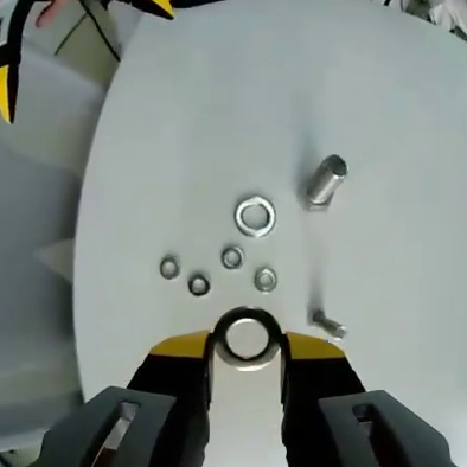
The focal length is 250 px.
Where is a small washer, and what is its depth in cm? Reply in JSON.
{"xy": [254, 202], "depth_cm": 21.9}
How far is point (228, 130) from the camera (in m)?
0.235
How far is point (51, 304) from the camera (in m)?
0.218
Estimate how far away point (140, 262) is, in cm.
21.4
